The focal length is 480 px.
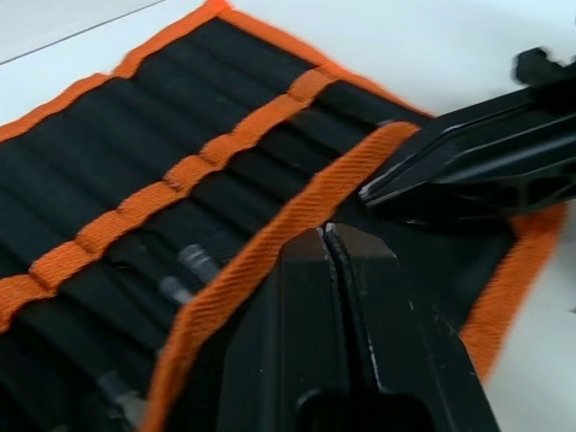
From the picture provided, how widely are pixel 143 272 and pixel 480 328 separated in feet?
0.284

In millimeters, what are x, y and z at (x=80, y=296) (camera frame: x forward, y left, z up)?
(119, 52, -20)

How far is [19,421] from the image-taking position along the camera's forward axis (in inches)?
3.83

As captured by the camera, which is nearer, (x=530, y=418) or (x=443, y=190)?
(x=530, y=418)

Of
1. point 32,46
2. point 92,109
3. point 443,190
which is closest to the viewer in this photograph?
point 443,190

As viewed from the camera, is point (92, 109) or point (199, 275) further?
point (92, 109)

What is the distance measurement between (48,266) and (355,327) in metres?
0.093

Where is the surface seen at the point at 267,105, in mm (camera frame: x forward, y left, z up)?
(171, 8, 40)

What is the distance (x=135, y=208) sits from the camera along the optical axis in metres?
0.137

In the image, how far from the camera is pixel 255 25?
0.209 metres

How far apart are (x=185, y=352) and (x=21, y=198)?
0.248 ft

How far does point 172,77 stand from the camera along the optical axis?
7.17 inches

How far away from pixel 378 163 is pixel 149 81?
95 millimetres

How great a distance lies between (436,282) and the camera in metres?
0.127

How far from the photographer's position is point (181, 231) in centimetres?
13.3

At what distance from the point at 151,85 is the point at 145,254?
8.0 cm

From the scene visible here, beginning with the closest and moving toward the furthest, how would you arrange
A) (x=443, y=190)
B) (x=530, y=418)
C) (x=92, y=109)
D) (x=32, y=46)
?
1. (x=530, y=418)
2. (x=443, y=190)
3. (x=92, y=109)
4. (x=32, y=46)

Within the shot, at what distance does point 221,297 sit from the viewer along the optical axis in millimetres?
113

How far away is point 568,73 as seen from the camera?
134 millimetres

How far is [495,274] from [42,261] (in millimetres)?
121

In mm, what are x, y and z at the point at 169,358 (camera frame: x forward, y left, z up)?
(102, 25, -30)

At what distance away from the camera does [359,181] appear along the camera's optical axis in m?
0.146

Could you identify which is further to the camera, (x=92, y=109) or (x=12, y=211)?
(x=92, y=109)
